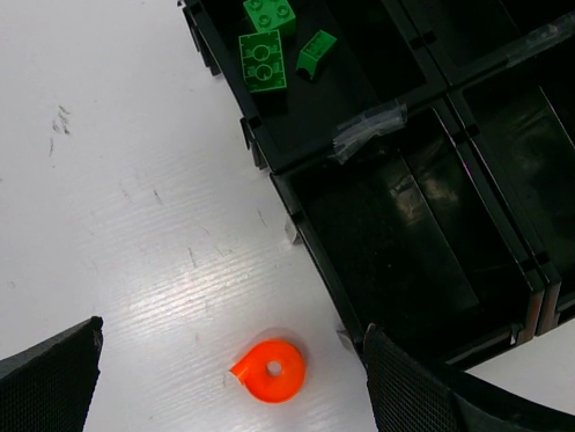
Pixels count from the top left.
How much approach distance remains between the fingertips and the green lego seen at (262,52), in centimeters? 27.7 centimeters.
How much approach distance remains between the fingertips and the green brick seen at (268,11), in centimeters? 30.2 centimeters.
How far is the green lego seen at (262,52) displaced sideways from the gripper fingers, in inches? Right: 0.5 inches.
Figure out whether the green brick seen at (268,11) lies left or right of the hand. Right.
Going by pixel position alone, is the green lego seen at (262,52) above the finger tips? Yes.
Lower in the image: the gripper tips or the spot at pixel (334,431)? The spot at pixel (334,431).
